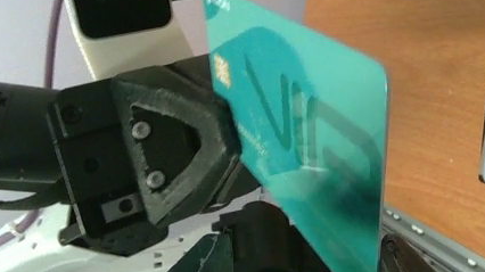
Operator: Alignment to the teal credit card, two components please: lateral and vertical. [cm]
Robot: 0.1 to the right and 3.4 up
Operator: Ignoring left-right and up-down, how far ahead of the fingers along the gripper's axis is the teal credit card? [cm] Leave out the unit.
Robot: 0.9
